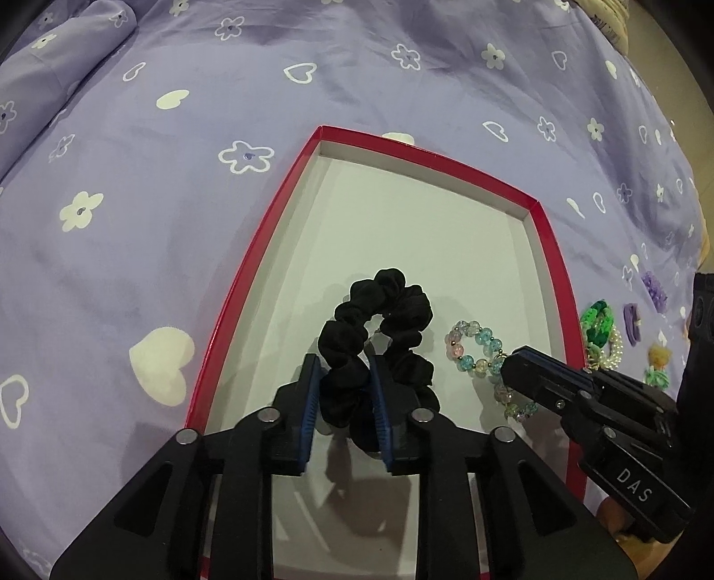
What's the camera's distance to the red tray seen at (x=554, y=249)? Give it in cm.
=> I'd estimate 17.6cm.
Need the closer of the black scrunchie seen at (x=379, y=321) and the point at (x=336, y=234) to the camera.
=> the black scrunchie seen at (x=379, y=321)
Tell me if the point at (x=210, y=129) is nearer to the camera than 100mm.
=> no
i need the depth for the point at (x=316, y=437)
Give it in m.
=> Roughly 0.114m from the viewpoint.
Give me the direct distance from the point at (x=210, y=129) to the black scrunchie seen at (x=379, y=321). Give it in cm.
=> Around 20.9cm.
